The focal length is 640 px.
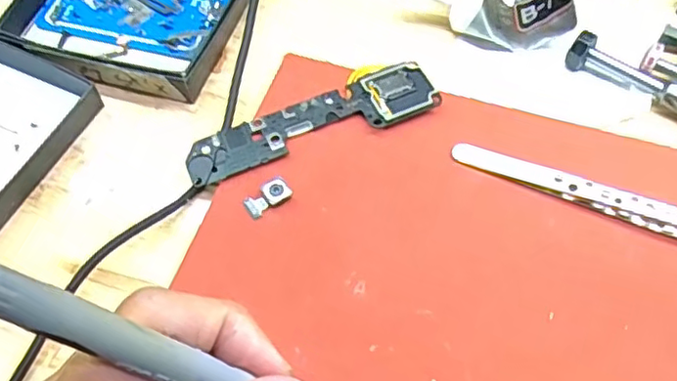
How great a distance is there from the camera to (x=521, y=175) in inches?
10.13

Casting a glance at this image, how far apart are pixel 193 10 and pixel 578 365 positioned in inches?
9.20

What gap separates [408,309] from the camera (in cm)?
23.3

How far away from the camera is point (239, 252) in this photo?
0.801 ft

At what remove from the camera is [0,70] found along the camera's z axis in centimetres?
33.2

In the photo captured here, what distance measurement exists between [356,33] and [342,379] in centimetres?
16.8

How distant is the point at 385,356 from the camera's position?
22.3cm

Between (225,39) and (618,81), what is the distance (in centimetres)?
18.4

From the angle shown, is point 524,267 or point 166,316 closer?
point 166,316

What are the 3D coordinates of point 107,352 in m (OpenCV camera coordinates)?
(-0.053, 0.037, 0.145)

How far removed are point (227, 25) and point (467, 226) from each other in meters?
0.148

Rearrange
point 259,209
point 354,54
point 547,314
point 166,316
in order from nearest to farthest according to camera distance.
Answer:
point 166,316, point 547,314, point 259,209, point 354,54

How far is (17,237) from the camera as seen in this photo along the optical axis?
0.867 feet

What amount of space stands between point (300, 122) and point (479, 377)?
0.414 ft

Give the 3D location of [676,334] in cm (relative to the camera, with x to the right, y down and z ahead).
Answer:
(11.8, 5.0, 22.3)

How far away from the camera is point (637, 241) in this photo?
0.795 feet

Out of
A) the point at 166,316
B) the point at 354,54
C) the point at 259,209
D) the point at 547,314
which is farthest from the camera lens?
the point at 354,54

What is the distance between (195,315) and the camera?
0.166 m

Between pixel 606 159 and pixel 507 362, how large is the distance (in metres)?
0.102

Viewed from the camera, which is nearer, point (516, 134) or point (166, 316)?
point (166, 316)

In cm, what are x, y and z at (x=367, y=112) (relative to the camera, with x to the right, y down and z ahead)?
(1.2, -3.3, 27.4)

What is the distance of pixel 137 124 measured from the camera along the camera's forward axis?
0.292m
